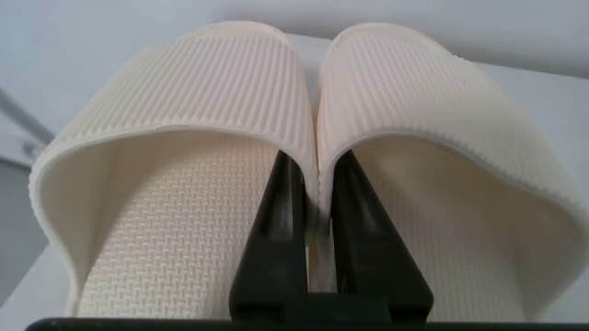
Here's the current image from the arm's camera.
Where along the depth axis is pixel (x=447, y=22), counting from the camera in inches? 10.5 in
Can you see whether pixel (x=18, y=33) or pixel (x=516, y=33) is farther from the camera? Pixel (x=18, y=33)
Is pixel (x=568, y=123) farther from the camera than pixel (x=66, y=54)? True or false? False
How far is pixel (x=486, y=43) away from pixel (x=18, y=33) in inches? 25.0 in
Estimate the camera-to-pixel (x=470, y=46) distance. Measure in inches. 11.0 in
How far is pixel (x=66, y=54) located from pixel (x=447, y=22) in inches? 21.1 in
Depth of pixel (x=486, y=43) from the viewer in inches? 10.7 in
